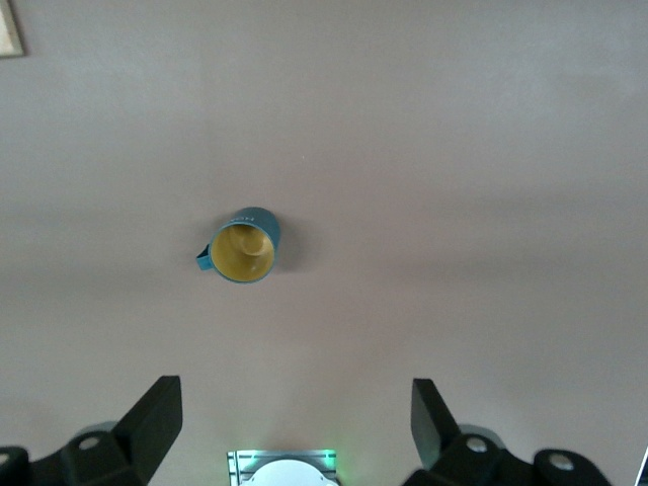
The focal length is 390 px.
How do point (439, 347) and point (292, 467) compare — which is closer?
point (439, 347)

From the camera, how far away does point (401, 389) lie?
2.204 ft

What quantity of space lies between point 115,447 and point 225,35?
19.98 inches

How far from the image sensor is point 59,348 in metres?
0.636

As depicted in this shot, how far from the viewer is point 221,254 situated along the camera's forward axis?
0.524 metres

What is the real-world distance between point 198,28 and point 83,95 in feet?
0.587

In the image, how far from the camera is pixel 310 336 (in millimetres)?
636

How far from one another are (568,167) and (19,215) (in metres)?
0.794

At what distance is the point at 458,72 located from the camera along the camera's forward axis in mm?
512

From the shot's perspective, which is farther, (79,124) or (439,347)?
(439,347)

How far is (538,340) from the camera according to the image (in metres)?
0.645

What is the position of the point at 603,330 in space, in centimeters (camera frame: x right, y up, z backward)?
(45.8, -14.2, -64.0)

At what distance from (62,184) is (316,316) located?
417mm

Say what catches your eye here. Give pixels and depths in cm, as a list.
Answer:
- cup (243,259): 56.8 cm

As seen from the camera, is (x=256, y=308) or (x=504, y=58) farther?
(x=256, y=308)

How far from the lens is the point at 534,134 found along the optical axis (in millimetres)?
538

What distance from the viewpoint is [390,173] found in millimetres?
553

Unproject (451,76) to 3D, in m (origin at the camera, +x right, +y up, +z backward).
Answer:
(0.164, 0.222, -0.513)
